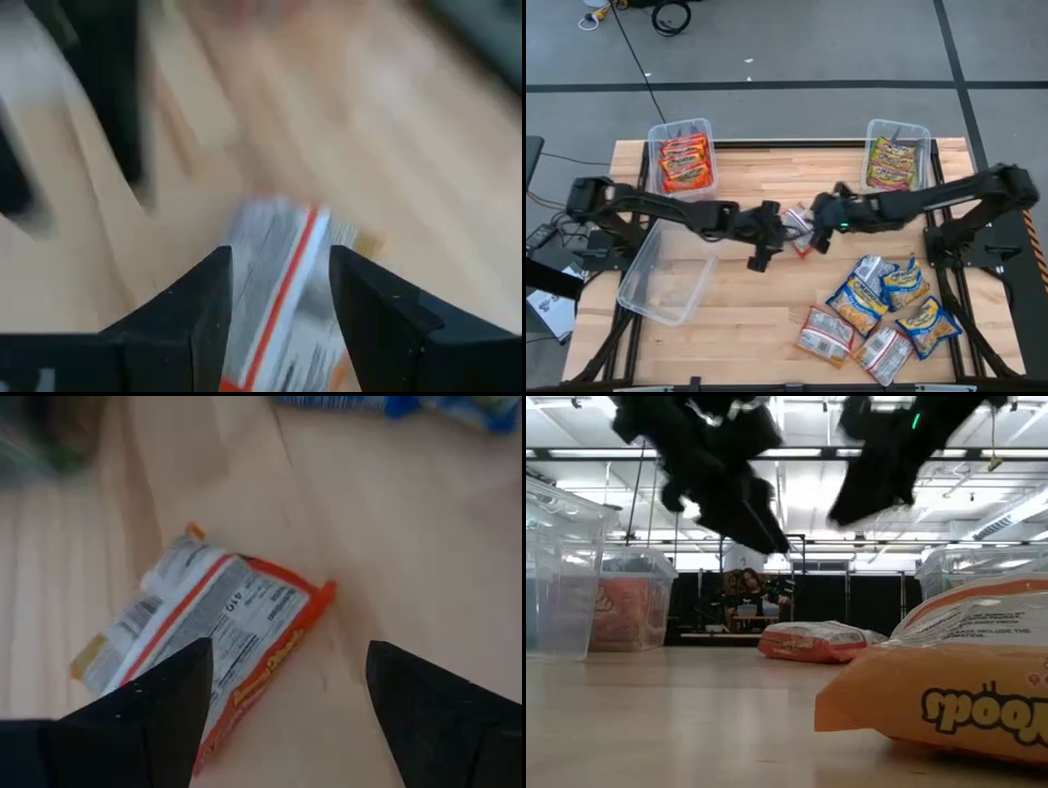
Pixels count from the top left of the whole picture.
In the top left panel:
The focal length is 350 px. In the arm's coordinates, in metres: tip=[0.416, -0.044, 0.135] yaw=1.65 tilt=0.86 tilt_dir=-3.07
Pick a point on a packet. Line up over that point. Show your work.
Packet: at (276, 284)
Where the gripper would land: (266, 322)
Error right in the image ≈ 0.007 m
Error up in the image ≈ 0.023 m
Image right, in the arm's axes = (cos(yaw), sin(yaw)) = (cos(1.65), sin(1.65)) = (-0.079, 0.997)
Image up, in the arm's axes = (-sin(yaw), cos(yaw)) = (-0.997, -0.079)
Move = error right × image right + error up × image up = 0.007 × (-0.079, 0.997) + 0.023 × (-0.997, -0.079) = (-0.023, 0.005) m
Goal = tip + move = (0.416, -0.044) + (-0.023, 0.005) = (0.393, -0.039) m
Length of the move = √((-0.023)² + 0.005²) = 0.024 m
Lined up already (within 0.02 m)? 0.024 ≥ 0.02, so no
